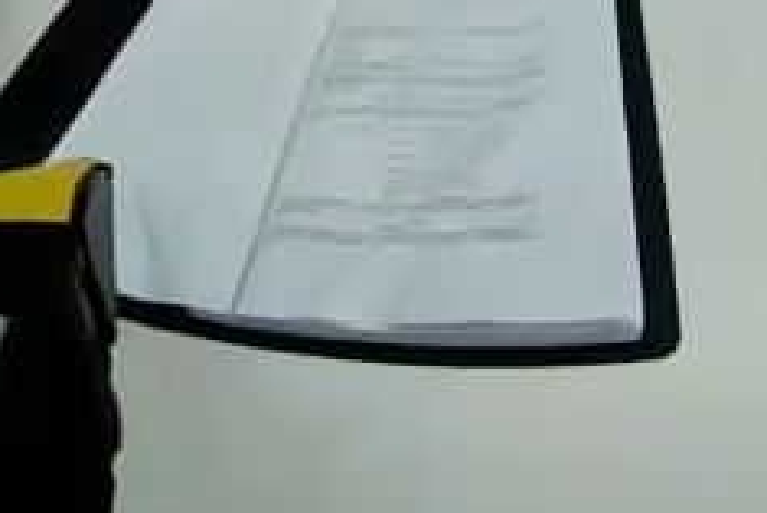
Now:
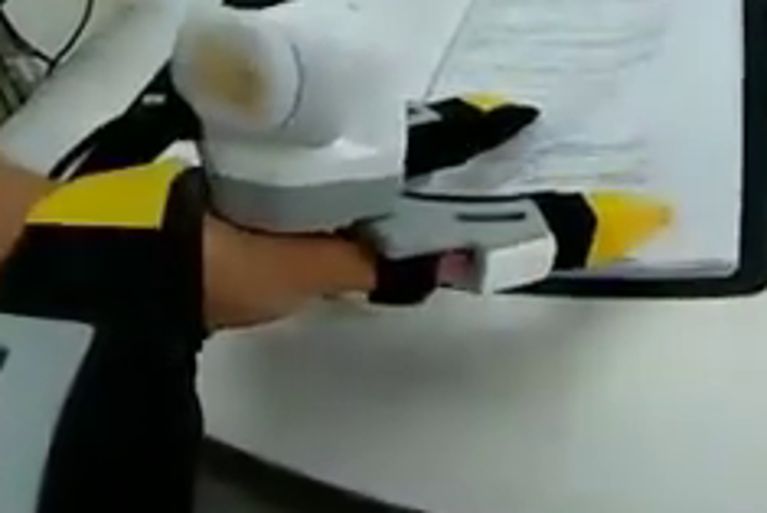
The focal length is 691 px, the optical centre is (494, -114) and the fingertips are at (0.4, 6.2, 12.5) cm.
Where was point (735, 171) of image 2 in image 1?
[628, 227]
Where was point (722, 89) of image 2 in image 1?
[606, 137]
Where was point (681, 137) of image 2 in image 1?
[568, 190]
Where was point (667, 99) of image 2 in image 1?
[550, 147]
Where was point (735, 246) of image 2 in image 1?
[639, 308]
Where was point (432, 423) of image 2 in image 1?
[344, 494]
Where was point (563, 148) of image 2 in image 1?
[444, 202]
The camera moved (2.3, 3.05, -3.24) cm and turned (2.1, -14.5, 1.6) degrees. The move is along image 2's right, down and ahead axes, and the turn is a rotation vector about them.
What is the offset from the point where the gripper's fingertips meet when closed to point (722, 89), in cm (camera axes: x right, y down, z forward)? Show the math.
Same point in image 1: (606, 137)
Lens distortion: large, but it has little effect on this depth
Corrected for the turn = (606, 137) rotated by (-2.1, 14.5, -1.6) degrees = (809, 182)
Parallax in y = 182 - 89 = 93 px
Pixels from centre = 182 - (-114) = 296 px
Depth = (focal length × move down - pixels from centre × move ahead) / parallax = (691 × 3.05 - 296 × (-3.24)) / 93 = (2107.55 - (-959.04)) / 93 = 3066.59 / 93 = 33.0 cm
Right of the camera ≈ 11.7 cm
Down from the camera ≈ 10.4 cm
Offset = (right, down, depth) - fingertips = (11.7, 10.4, 33.0) - (0.4, 6.2, 12.5) = (11.3, 4.2, 20.5) cm
Between the fingers? no
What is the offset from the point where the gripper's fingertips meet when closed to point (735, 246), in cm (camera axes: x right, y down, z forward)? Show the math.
Same point in image 1: (639, 308)
Lens distortion: too large to triangulate
Estimated depth ≈ 24.4 cm
Right of the camera ≈ 9.9 cm
Down from the camera ≈ 14.8 cm
Offset = (right, down, depth) - fingertips = (9.9, 14.8, 24.4) - (0.4, 6.2, 12.5) = (9.5, 8.6, 11.9) cm
Between the fingers? no
